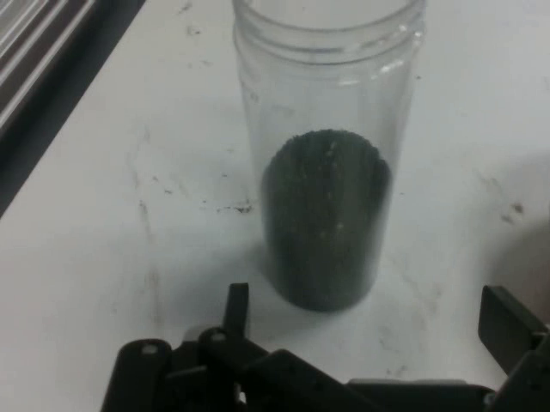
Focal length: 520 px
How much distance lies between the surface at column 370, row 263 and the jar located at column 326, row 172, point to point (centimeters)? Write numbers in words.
nine centimetres
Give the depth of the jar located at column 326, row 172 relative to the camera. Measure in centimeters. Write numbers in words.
twenty centimetres
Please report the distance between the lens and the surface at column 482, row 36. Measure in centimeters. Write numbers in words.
forty-two centimetres
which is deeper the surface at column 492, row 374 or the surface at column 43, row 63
the surface at column 43, row 63
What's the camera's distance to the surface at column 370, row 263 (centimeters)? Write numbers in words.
twenty-seven centimetres
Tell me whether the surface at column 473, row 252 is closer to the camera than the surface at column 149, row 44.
yep
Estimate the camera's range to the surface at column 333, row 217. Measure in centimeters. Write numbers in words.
twenty-two centimetres
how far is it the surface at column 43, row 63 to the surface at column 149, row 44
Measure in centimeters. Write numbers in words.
eighteen centimetres
